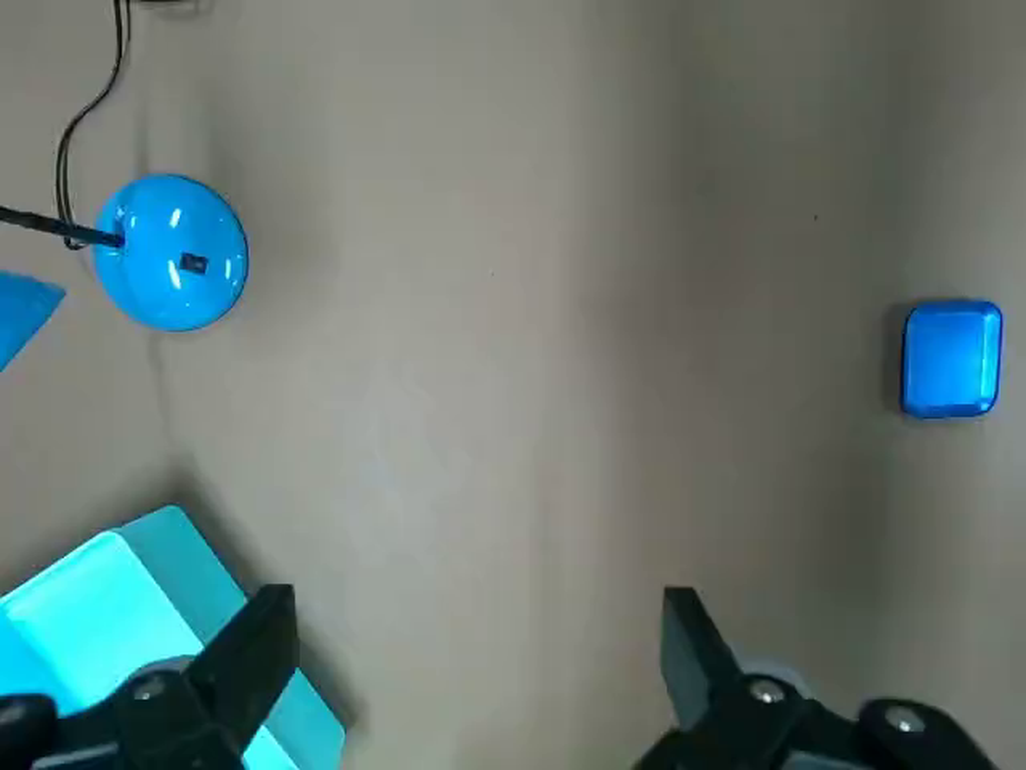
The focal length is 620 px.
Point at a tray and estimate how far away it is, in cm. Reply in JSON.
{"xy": [953, 361], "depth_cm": 55.9}
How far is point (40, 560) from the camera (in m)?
0.628
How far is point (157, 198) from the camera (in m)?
0.553
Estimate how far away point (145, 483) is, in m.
0.615
